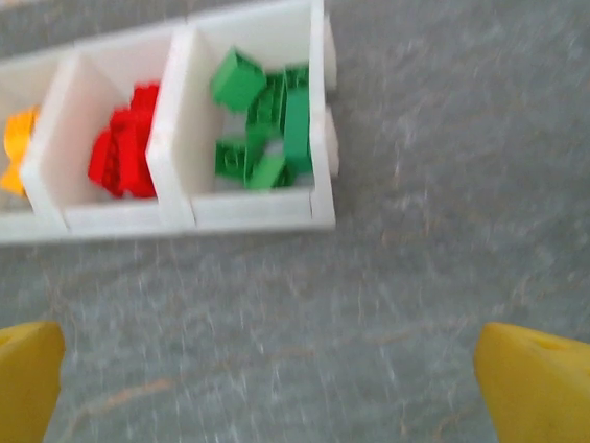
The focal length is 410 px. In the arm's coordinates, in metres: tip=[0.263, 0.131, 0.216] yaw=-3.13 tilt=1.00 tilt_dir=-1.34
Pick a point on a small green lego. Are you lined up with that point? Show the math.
Small green lego: at (238, 82)
Going straight down, the gripper lands at: (370, 390)
Gap right in the picture ~ -0.073 m
Gap up in the picture ~ 0.228 m
Picture right, in the arm's axes = (cos(yaw), sin(yaw)) = (cos(-3.13), sin(-3.13)) = (-1.000, -0.012)
Picture up, in the arm's axes = (-sin(yaw), cos(yaw)) = (0.012, -1.000)
Move = gap right * picture right + gap up * picture up = -0.073 * (-1.000, -0.012) + 0.228 * (0.012, -1.000) = (0.076, -0.227) m
New position = tip + move = (0.263, 0.131) + (0.076, -0.227) = (0.339, -0.096) m
Length of the move = sqrt(0.076**2 + (-0.227)**2) = 0.239 m
Lined up (within 0.02 m)? 0.239 >= 0.02, so no
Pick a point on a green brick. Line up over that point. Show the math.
Green brick: at (297, 130)
Going straight down, the gripper lands at: (370, 390)
Gap right in the picture ~ -0.031 m
Gap up in the picture ~ 0.184 m
Picture right, in the arm's axes = (cos(yaw), sin(yaw)) = (cos(-3.13), sin(-3.13)) = (-1.000, -0.012)
Picture up, in the arm's axes = (-sin(yaw), cos(yaw)) = (0.012, -1.000)
Move = gap right * picture right + gap up * picture up = -0.031 * (-1.000, -0.012) + 0.184 * (0.012, -1.000) = (0.033, -0.184) m
New position = tip + move = (0.263, 0.131) + (0.033, -0.184) = (0.296, -0.053) m
Length of the move = sqrt(0.033**2 + (-0.184)**2) = 0.187 m
Lined up to begin with (within 0.02 m)? 0.187 >= 0.02, so no
